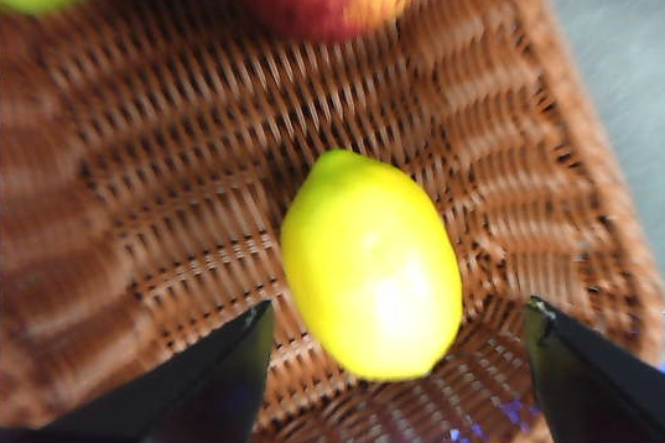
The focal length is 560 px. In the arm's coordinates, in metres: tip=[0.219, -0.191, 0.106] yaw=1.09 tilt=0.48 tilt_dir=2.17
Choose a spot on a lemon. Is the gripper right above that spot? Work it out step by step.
Lemon: pixel (372, 264)
Going straight down, the gripper lands at: (367, 299)
Offset right in the image ≈ 0.001 m
Offset up in the image ≈ 0.011 m
Image right, in the arm's axes = (cos(yaw), sin(yaw)) = (cos(1.09), sin(1.09)) = (0.462, 0.887)
Image up, in the arm's axes = (-sin(yaw), cos(yaw)) = (-0.887, 0.462)
Move = offset right × image right + offset up × image up = 0.001 × (0.462, 0.887) + 0.011 × (-0.887, 0.462) = (-0.009, 0.006) m
Goal = tip + move = (0.219, -0.191) + (-0.009, 0.006) = (0.210, -0.185) m
Distance to move = √((-0.009)² + 0.006²) = 0.011 m
Lined up (within 0.02 m)? 0.011 < 0.02, so yes
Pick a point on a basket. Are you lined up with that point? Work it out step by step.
Basket: pixel (514, 155)
Going straight down, the gripper lands at: (367, 299)
Offset right in the image ≈ 0.061 m
Offset up in the image ≈ 0.050 m
Image right, in the arm's axes = (cos(yaw), sin(yaw)) = (cos(1.09), sin(1.09)) = (0.462, 0.887)
Image up, in the arm's axes = (-sin(yaw), cos(yaw)) = (-0.887, 0.462)
Move = offset right × image right + offset up × image up = 0.061 × (0.462, 0.887) + 0.050 × (-0.887, 0.462) = (-0.016, 0.077) m
Goal = tip + move = (0.219, -0.191) + (-0.016, 0.077) = (0.203, -0.114) m
Distance to move = √((-0.016)² + 0.077²) = 0.079 m
Lined up (within 0.02 m)? 0.079 ≥ 0.02, so no
